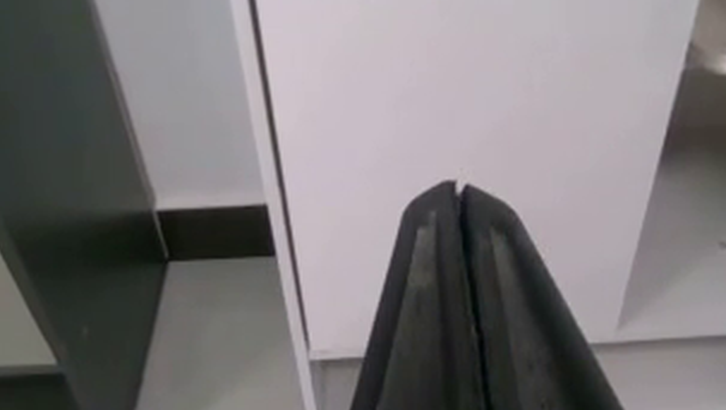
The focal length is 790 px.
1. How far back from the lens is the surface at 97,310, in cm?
about 73.4 centimeters
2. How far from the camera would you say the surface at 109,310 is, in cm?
about 76.2 centimeters
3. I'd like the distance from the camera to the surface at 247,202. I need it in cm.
about 93.1 centimeters
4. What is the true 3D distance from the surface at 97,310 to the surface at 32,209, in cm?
about 14.7 centimeters
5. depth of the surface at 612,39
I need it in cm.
about 48.3 centimeters
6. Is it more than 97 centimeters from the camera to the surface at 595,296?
no
